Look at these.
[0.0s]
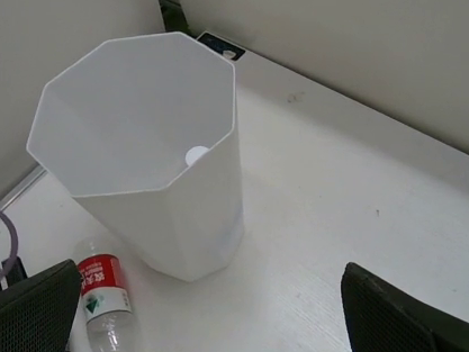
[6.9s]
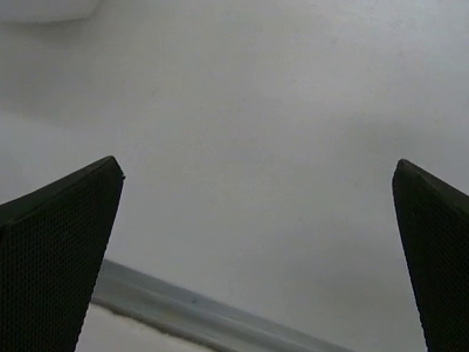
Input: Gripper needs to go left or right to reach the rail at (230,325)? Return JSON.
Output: {"answer": "left"}
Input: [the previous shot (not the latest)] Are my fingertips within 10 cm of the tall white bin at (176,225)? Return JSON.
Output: {"answer": false}
